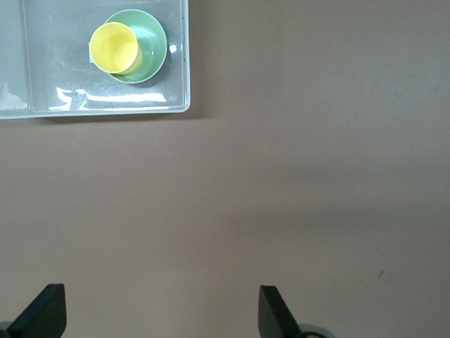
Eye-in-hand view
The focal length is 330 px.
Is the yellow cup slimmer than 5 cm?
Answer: no
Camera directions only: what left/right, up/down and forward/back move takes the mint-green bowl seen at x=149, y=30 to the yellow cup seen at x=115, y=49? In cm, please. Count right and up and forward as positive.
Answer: (-4.8, -5.2, -5.0)
